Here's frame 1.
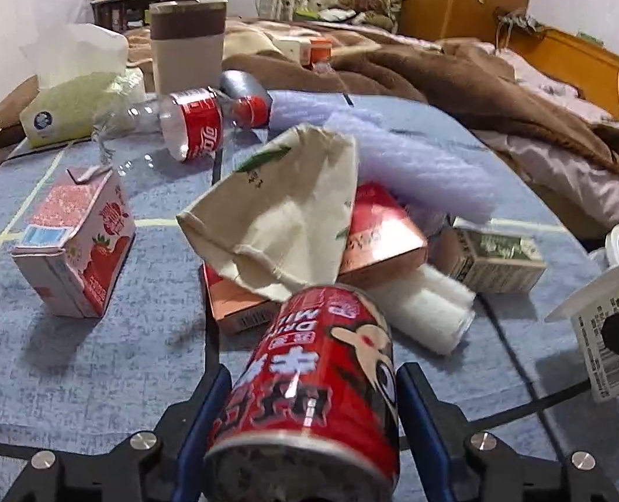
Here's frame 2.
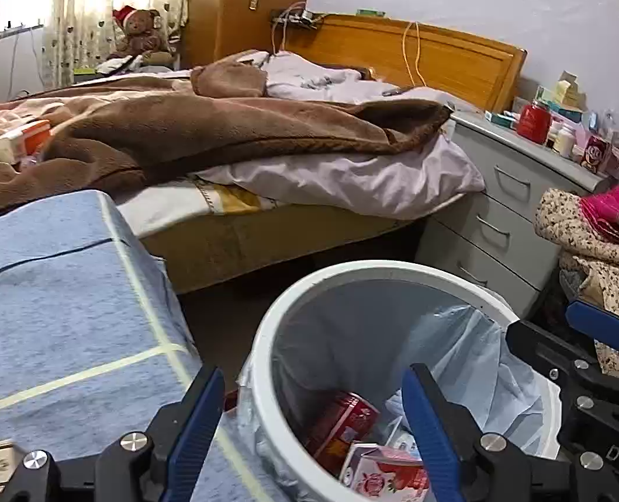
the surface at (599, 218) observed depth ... 47 cm
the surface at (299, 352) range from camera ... 29 cm
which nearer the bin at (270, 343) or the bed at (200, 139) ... the bin
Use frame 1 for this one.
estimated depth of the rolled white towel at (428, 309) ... 17 cm
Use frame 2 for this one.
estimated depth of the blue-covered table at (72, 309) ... 24 cm
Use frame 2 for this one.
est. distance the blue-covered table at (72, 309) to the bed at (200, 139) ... 47 cm
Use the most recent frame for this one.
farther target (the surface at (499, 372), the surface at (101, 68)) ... the surface at (101, 68)
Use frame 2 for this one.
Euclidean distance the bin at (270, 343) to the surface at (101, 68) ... 238 cm
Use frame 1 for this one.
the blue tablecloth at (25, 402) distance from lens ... 12 cm
